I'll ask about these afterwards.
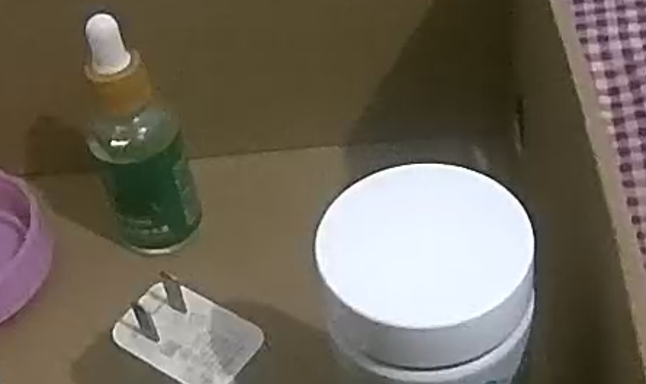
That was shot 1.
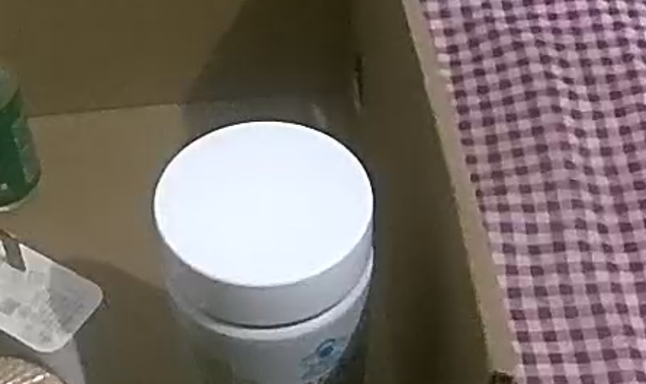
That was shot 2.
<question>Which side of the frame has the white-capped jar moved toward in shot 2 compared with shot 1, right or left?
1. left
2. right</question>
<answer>1. left</answer>
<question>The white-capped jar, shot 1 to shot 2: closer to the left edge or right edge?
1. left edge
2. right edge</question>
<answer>1. left edge</answer>
